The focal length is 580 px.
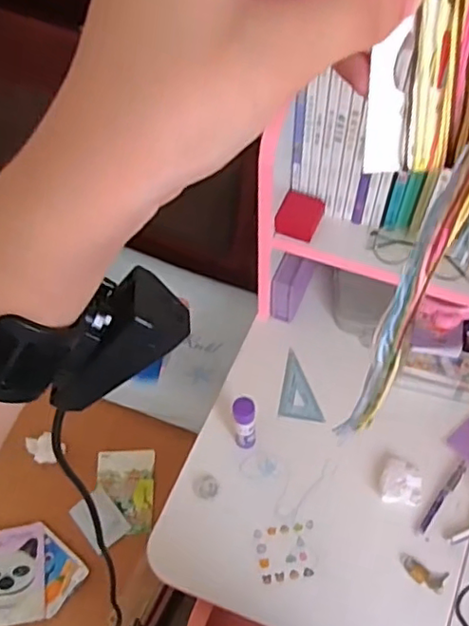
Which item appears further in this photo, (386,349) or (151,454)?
(151,454)

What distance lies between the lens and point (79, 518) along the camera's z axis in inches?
37.68

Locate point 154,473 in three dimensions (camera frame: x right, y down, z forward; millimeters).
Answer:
(-139, 280, 985)

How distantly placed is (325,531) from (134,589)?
1.128 feet

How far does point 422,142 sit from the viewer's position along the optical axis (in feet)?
0.67

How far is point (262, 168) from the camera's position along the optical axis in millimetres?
727

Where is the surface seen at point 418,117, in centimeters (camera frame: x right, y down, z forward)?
(5.9, -6.0, 20.1)

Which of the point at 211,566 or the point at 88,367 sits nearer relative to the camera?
the point at 88,367

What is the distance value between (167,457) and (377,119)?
0.87m

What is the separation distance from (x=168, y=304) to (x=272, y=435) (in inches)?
24.54

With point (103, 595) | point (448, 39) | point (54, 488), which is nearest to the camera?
point (448, 39)

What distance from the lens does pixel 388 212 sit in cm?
78.8

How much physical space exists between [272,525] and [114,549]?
1.013ft

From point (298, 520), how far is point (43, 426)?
1.646ft

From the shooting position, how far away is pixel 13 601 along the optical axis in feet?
2.86

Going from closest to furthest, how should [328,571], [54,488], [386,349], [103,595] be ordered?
[386,349] < [328,571] < [103,595] < [54,488]

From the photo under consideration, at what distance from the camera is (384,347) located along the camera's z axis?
24.3cm

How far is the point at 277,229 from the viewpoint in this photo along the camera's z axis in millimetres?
810

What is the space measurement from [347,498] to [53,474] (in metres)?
0.53

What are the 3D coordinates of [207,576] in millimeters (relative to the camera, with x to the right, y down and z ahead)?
(-36, 349, 728)

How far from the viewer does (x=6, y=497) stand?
0.98 meters

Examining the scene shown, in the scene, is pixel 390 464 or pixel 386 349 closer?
pixel 386 349

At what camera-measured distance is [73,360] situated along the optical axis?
24.0cm
